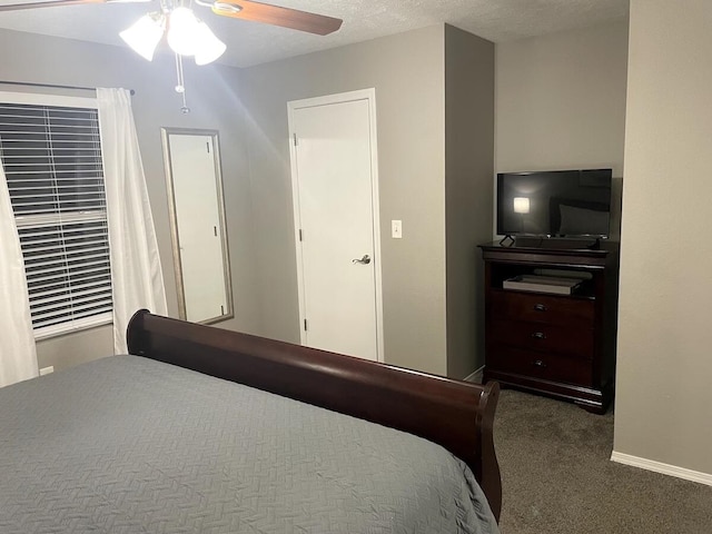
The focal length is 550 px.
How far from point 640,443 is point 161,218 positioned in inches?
125

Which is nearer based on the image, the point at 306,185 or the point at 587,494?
the point at 587,494

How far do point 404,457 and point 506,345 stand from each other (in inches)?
91.3

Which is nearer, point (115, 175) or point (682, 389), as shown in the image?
point (682, 389)

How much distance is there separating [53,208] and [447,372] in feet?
8.65

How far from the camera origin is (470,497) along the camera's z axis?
62.4 inches

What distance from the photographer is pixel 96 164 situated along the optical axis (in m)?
3.45

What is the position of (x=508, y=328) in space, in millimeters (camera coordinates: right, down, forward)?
(1010, 408, 3652)

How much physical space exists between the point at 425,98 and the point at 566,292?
147 cm

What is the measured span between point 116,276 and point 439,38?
245 centimetres

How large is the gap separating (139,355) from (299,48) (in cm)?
227

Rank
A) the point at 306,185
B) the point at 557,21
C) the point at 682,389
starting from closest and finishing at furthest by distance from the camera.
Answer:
the point at 682,389
the point at 557,21
the point at 306,185

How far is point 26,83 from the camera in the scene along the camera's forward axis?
10.0ft

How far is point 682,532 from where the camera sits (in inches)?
89.5

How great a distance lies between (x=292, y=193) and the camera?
4.18 m

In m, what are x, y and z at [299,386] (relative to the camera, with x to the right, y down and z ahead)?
(-0.21, 0.44, 2.04)

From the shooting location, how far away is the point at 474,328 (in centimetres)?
395

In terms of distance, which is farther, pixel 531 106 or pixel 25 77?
pixel 531 106

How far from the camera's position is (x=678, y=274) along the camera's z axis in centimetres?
252

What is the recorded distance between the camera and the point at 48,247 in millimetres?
3271

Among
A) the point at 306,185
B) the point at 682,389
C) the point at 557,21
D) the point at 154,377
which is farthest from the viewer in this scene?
the point at 306,185

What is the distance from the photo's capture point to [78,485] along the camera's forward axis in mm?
1458

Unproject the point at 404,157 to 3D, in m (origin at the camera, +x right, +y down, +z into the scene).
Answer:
(0.31, -0.70, 3.55)
